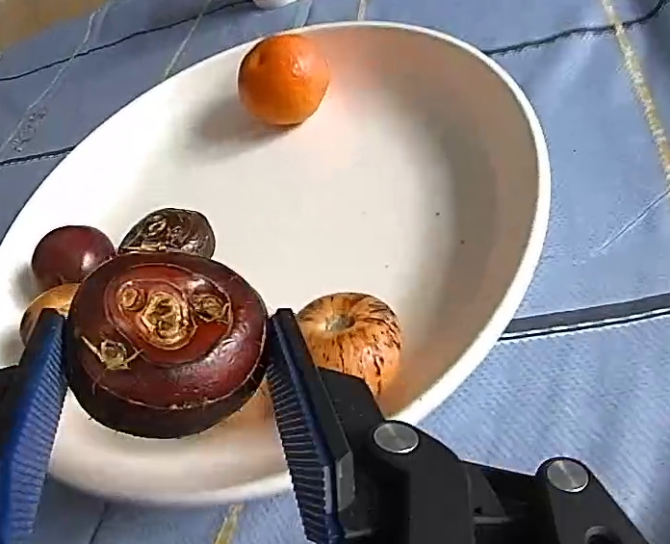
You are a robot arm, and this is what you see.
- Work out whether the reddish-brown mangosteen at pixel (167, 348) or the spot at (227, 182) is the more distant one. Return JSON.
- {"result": "spot at (227, 182)"}
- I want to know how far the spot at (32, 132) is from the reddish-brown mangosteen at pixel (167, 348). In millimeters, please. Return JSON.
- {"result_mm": 417}
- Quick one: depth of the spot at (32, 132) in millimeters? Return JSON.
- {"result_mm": 439}
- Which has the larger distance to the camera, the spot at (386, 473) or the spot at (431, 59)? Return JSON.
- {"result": "spot at (431, 59)"}
